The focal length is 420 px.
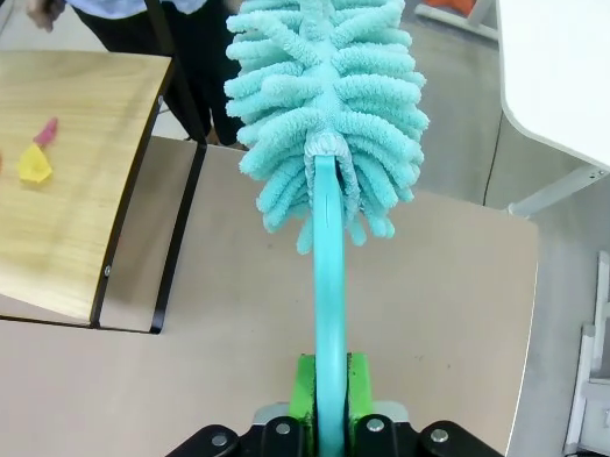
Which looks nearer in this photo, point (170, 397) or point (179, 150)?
point (170, 397)

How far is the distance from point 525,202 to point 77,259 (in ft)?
2.97

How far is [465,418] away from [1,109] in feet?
1.74

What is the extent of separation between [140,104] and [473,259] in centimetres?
36.4

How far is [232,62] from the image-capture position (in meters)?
0.72

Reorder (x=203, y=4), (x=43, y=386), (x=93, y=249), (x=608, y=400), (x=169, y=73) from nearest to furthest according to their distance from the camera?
1. (x=93, y=249)
2. (x=169, y=73)
3. (x=43, y=386)
4. (x=203, y=4)
5. (x=608, y=400)

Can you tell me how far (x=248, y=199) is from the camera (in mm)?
434

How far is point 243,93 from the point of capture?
0.14 meters

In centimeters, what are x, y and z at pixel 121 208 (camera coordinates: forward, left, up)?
(26.4, 12.3, 1.5)

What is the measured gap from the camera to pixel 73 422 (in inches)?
14.27

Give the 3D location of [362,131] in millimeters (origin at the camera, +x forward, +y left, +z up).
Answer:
(128, -18, 30)

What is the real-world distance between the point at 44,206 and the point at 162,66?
0.13 metres

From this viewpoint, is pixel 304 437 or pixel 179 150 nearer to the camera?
pixel 304 437

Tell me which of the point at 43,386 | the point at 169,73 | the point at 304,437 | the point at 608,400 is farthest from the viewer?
the point at 608,400

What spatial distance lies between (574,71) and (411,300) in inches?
18.29

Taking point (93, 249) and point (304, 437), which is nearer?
point (304, 437)

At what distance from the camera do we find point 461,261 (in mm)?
435

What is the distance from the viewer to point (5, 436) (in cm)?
34.7

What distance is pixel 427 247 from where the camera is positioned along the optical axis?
0.44m

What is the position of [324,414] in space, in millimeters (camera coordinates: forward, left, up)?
(116, -6, -55)

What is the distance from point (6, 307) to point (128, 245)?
0.558 ft

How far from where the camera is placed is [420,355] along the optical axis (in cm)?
40.7

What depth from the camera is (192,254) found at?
41.6 centimetres
